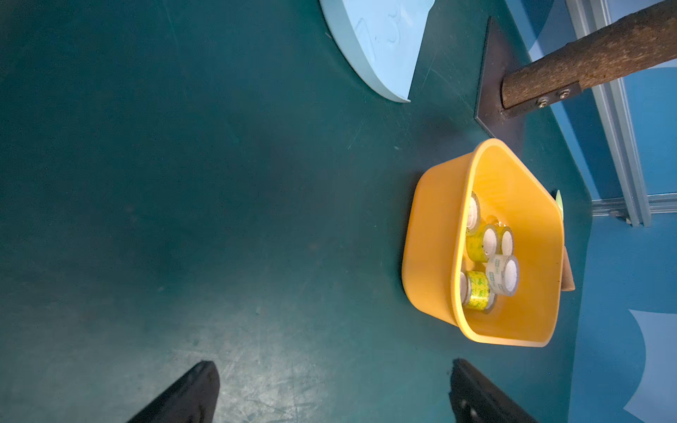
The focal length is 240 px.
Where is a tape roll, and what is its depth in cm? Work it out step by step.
Location: (501, 266)
Opposite edges: (502, 255), (502, 294)
Size in the image = 294 - 255 = 39 px
Actual size ~ 4.2 cm
Distance = focal length * actual size / size in the image = 240 * 4.2 / 39 = 25.8 cm
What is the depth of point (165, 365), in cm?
12.8
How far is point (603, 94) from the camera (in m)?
0.390
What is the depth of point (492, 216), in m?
0.318
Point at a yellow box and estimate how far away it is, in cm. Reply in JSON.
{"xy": [490, 172], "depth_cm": 24.7}
